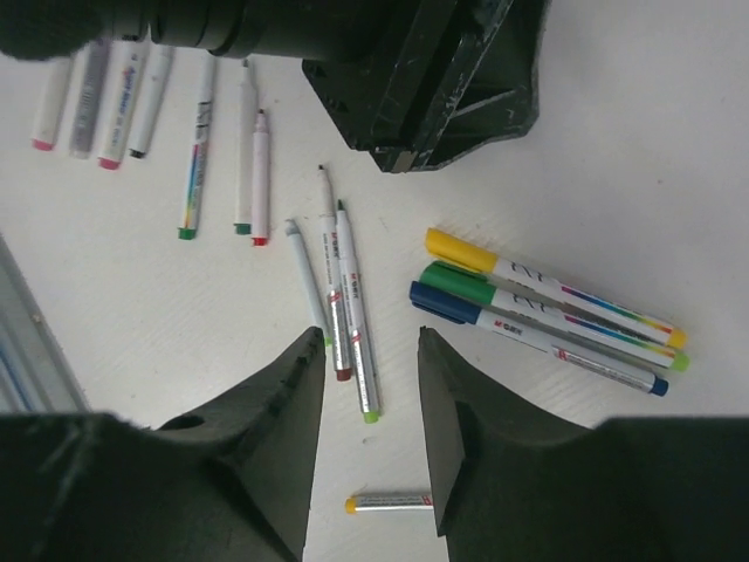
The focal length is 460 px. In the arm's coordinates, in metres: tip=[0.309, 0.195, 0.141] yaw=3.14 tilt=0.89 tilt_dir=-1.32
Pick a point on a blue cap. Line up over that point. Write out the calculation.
Blue cap: pixel (430, 299)
Where the gripper would land: (431, 309)
Offset right in the picture ≈ -0.001 m
Offset up in the picture ≈ 0.006 m
Picture right, in the arm's axes = (cos(yaw), sin(yaw)) = (cos(3.14), sin(3.14)) = (-1.000, 0.002)
Picture up, in the arm's axes = (-sin(yaw), cos(yaw)) = (-0.002, -1.000)
Move = offset right × picture right + offset up × picture up = -0.001 × (-1.000, 0.002) + 0.006 × (-0.002, -1.000) = (0.001, -0.006) m
Goal = tip + move = (0.309, 0.195) + (0.001, -0.006) = (0.310, 0.189) m
Length of the move = √(0.001² + (-0.006)²) = 0.006 m
Lined up already (within 0.02 m)? 0.006 < 0.02, so yes
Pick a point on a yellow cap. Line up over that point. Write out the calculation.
Yellow cap: pixel (446, 246)
Where the gripper would land: (431, 309)
Offset right in the picture ≈ 0.008 m
Offset up in the picture ≈ 0.035 m
Picture right, in the arm's axes = (cos(yaw), sin(yaw)) = (cos(3.14), sin(3.14)) = (-1.000, 0.002)
Picture up, in the arm's axes = (-sin(yaw), cos(yaw)) = (-0.002, -1.000)
Move = offset right × picture right + offset up × picture up = 0.008 × (-1.000, 0.002) + 0.035 × (-0.002, -1.000) = (-0.008, -0.035) m
Goal = tip + move = (0.309, 0.195) + (-0.008, -0.035) = (0.301, 0.160) m
Length of the move = √((-0.008)² + (-0.035)²) = 0.036 m
Lined up already (within 0.02 m)? 0.036 ≥ 0.02, so no
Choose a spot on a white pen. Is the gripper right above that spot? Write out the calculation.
White pen: pixel (159, 61)
Where the gripper would land: (431, 309)
Offset right in the picture ≈ -0.187 m
Offset up in the picture ≈ 0.163 m
Picture right, in the arm's axes = (cos(yaw), sin(yaw)) = (cos(3.14), sin(3.14)) = (-1.000, 0.002)
Picture up, in the arm's axes = (-sin(yaw), cos(yaw)) = (-0.002, -1.000)
Move = offset right × picture right + offset up × picture up = -0.187 × (-1.000, 0.002) + 0.163 × (-0.002, -1.000) = (0.187, -0.163) m
Goal = tip + move = (0.309, 0.195) + (0.187, -0.163) = (0.496, 0.032) m
Length of the move = √(0.187² + (-0.163)²) = 0.248 m
Lined up (within 0.02 m)? 0.248 ≥ 0.02, so no
